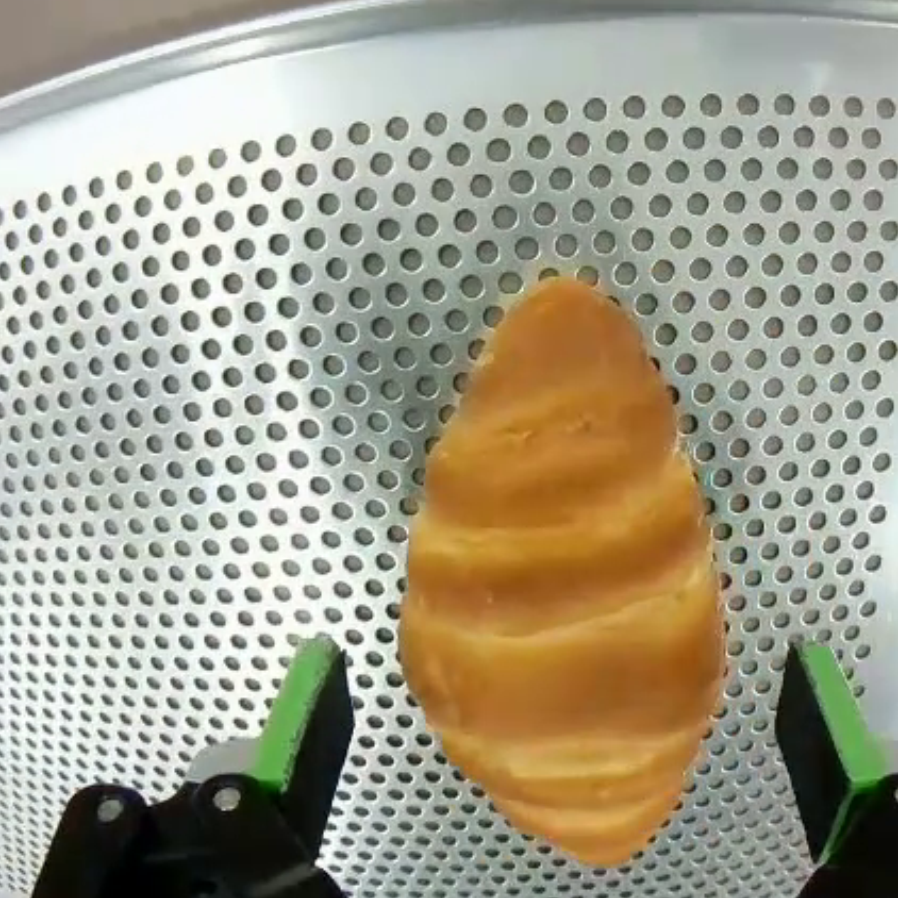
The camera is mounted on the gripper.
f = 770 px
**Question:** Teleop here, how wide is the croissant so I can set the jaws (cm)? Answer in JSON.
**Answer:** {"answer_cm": 6.2}

